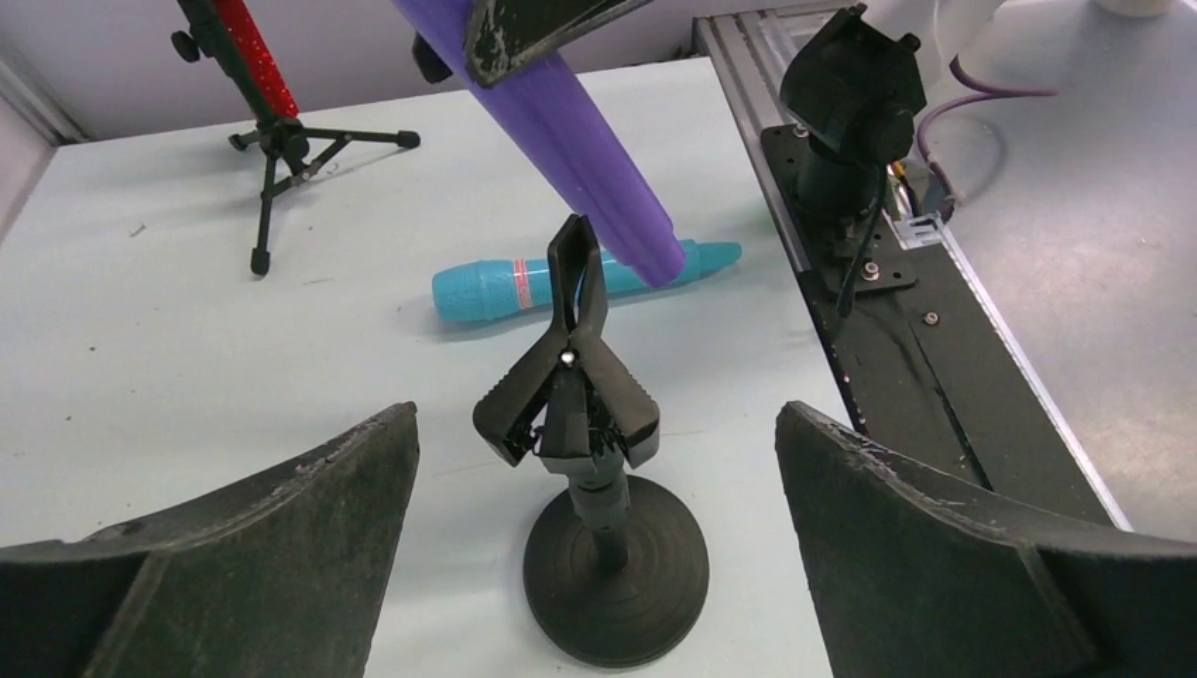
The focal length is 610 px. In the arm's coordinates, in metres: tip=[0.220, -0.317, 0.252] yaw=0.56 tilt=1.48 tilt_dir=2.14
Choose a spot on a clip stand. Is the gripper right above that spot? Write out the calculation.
Clip stand: pixel (617, 565)
Where the gripper would land: (605, 457)
Error right in the image ~ -0.012 m
Error up in the image ~ 0.023 m, after correcting for the viewing angle (in raw pixels, the point is below the landing spot)
Image right, in the arm's axes = (cos(yaw), sin(yaw)) = (cos(0.56), sin(0.56)) = (0.847, 0.531)
Image up, in the arm's axes = (-sin(yaw), cos(yaw)) = (-0.531, 0.847)
Move = error right * image right + error up * image up = -0.012 * (0.847, 0.531) + 0.023 * (-0.531, 0.847) = (-0.022, 0.013) m
Goal = tip + move = (0.220, -0.317) + (-0.022, 0.013) = (0.198, -0.304) m
Length of the move = sqrt((-0.022)**2 + 0.013**2) = 0.026 m
Lined up (within 0.02 m)? 0.026 >= 0.02, so no
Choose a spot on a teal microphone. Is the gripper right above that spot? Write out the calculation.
Teal microphone: pixel (484, 290)
Where the gripper would land: (605, 457)
Error right in the image ~ -0.103 m
Error up in the image ~ 0.214 m
Image right, in the arm's axes = (cos(yaw), sin(yaw)) = (cos(0.56), sin(0.56)) = (0.847, 0.531)
Image up, in the arm's axes = (-sin(yaw), cos(yaw)) = (-0.531, 0.847)
Move = error right * image right + error up * image up = -0.103 * (0.847, 0.531) + 0.214 * (-0.531, 0.847) = (-0.201, 0.127) m
Goal = tip + move = (0.220, -0.317) + (-0.201, 0.127) = (0.019, -0.190) m
Length of the move = sqrt((-0.201)**2 + 0.127**2) = 0.238 m
Lined up (within 0.02 m)? 0.238 >= 0.02, so no
